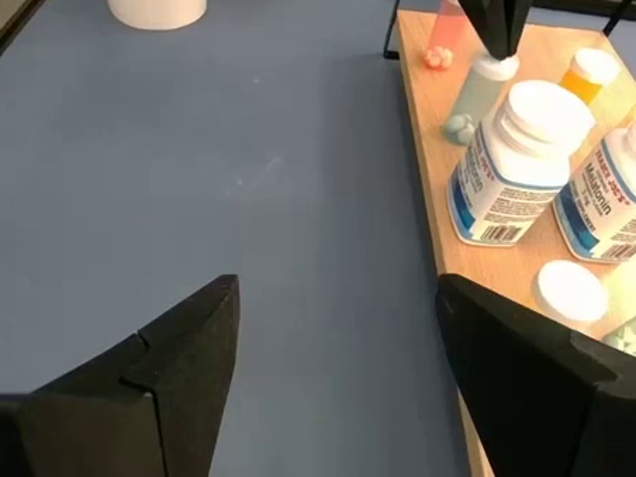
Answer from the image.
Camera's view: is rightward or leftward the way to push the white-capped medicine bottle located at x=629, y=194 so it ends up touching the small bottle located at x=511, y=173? Leftward
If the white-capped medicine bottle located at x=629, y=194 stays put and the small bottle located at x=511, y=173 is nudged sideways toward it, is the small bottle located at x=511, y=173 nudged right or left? Right
